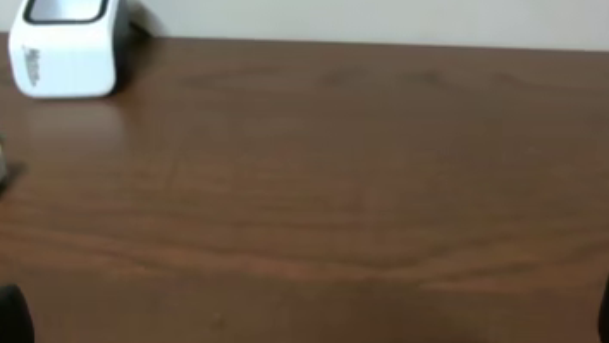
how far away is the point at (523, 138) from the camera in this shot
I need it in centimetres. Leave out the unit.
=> 44.5
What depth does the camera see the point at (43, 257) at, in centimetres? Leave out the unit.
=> 33.6
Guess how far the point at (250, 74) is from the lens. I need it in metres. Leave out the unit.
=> 0.534
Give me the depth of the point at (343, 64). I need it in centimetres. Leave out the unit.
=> 55.3
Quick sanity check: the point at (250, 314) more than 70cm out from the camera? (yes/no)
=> No.
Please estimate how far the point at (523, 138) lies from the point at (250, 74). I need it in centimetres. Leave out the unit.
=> 25.3
